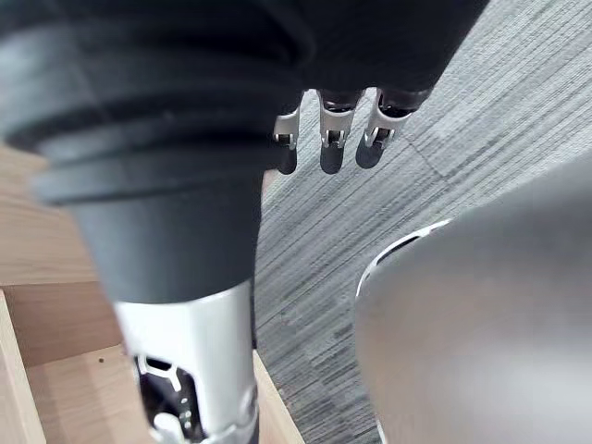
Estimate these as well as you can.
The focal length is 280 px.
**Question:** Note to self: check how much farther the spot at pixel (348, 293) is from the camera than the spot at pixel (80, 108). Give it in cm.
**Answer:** 59.0

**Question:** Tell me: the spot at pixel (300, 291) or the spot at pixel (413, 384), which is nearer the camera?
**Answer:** spot at pixel (413, 384)

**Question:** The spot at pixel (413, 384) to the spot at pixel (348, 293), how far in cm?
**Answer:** 54.9

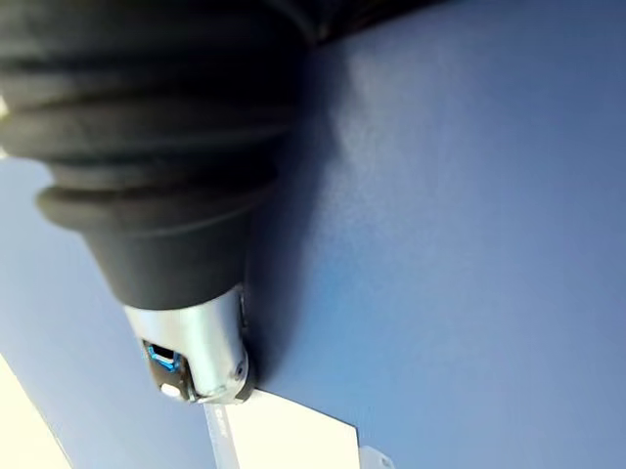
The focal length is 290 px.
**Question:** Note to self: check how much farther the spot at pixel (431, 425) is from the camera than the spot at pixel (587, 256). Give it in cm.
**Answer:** 2.3

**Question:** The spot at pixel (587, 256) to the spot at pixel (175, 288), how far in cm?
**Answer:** 9.3

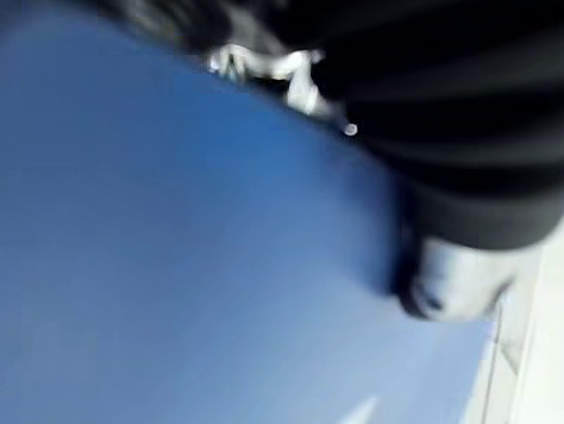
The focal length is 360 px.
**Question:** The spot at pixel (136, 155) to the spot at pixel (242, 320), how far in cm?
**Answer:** 3.1

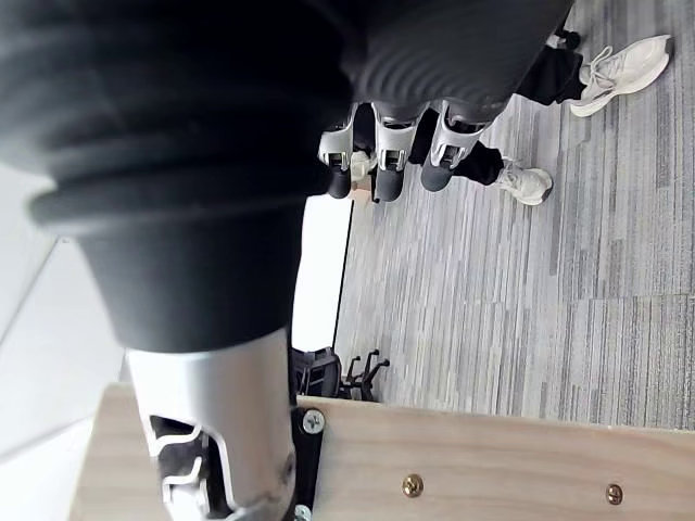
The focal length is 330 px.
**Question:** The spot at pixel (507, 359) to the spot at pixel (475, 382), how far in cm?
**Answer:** 25.0

